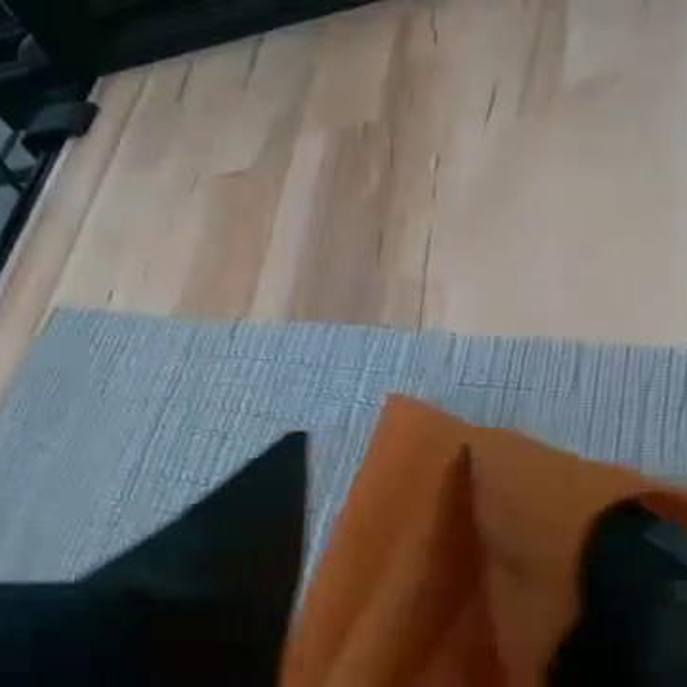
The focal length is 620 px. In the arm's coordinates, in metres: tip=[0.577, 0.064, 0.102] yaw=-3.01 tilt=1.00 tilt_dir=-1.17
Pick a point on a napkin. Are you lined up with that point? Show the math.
Napkin: at (458, 500)
Going straight down, the gripper lands at: (497, 576)
Gap right in the picture ≈ -0.005 m
Gap up in the picture ≈ 0.018 m
Picture right, in the arm's axes = (cos(yaw), sin(yaw)) = (cos(-3.01), sin(-3.01)) = (-0.991, -0.131)
Picture up, in the arm's axes = (-sin(yaw), cos(yaw)) = (0.131, -0.991)
Move = gap right × picture right + gap up × picture up = -0.005 × (-0.991, -0.131) + 0.018 × (0.131, -0.991) = (0.007, -0.017) m
Target = tip + move = (0.577, 0.064) + (0.007, -0.017) = (0.584, 0.047) m
Distance to move = √(0.007² + (-0.017)²) = 0.018 m
Lined up (within 0.02 m)? 0.018 < 0.02, so yes
